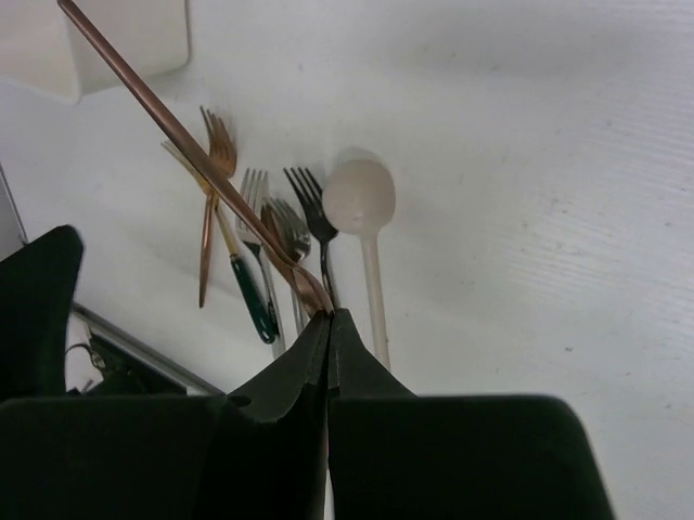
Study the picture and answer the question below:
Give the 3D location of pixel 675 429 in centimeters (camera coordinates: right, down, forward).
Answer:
(18.7, 9.5, 24.3)

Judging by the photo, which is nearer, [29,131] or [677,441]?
[677,441]

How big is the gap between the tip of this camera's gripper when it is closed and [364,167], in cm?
14.1

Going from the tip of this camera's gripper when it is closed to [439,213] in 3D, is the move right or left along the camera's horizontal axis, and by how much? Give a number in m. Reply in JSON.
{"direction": "right", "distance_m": 0.060}

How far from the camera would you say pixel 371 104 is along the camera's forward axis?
0.25 meters

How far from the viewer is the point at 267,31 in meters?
0.26

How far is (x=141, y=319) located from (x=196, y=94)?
1.036 ft

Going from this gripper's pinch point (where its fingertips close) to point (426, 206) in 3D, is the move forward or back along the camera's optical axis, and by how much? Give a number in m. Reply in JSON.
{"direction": "forward", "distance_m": 0.111}

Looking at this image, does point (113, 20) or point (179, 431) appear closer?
point (179, 431)

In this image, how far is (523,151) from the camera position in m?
0.22

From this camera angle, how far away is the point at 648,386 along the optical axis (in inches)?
9.42

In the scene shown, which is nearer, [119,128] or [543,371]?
[543,371]

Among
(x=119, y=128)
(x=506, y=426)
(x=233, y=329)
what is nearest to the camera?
(x=506, y=426)

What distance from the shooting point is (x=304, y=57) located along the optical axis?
25.8cm

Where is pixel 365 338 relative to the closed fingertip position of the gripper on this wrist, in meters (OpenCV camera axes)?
(0.018, 0.040, 0.188)

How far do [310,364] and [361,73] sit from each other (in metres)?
0.20

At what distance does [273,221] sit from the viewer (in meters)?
0.31

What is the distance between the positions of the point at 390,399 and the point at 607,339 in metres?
0.25

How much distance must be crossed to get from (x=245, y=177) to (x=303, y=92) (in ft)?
0.28

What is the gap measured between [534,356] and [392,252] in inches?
4.39

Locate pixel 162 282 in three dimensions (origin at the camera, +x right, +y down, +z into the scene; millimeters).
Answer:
(-200, 20, 457)

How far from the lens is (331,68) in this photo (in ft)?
0.83

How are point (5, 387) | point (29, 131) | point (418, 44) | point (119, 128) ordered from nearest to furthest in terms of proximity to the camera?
1. point (5, 387)
2. point (418, 44)
3. point (119, 128)
4. point (29, 131)

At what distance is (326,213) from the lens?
0.28m

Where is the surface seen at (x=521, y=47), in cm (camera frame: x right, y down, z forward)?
(8.1, -10.2, 19.9)

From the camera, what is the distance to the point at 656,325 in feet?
0.73

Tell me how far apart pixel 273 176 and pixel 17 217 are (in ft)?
1.59
